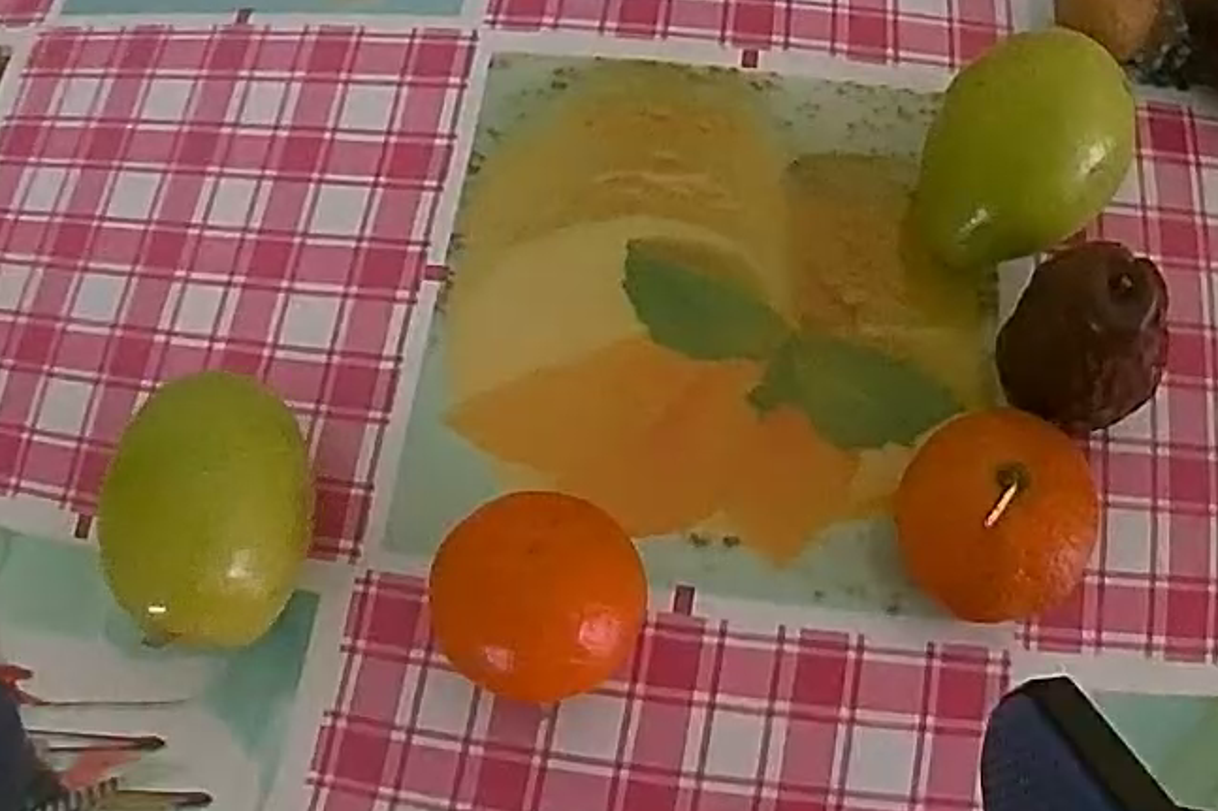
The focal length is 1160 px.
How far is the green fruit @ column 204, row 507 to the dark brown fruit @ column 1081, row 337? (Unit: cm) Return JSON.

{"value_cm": 14.6}

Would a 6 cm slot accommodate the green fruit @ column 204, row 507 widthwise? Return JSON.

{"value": true}

